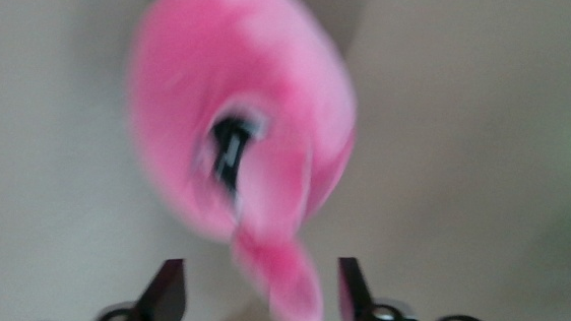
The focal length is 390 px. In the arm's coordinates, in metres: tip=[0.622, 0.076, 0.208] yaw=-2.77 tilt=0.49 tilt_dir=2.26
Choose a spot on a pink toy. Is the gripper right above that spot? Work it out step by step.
Pink toy: at (242, 95)
Spot straight below the gripper: (239, 126)
Offset right in the image ≈ 0.004 m
Offset up in the image ≈ 0.016 m
Image right, in the arm's axes = (cos(yaw), sin(yaw)) = (cos(-2.77), sin(-2.77)) = (-0.932, -0.363)
Image up, in the arm's axes = (-sin(yaw), cos(yaw)) = (0.363, -0.932)
Move = offset right * image right + offset up * image up = 0.004 * (-0.932, -0.363) + 0.016 * (0.363, -0.932) = (0.002, -0.016) m
Target = tip + move = (0.622, 0.076) + (0.002, -0.016) = (0.624, 0.060) m
Distance to move = sqrt(0.002^2 + (-0.016)^2) = 0.016 m
Lined up (within 0.02 m)? 0.016 < 0.02, so yes
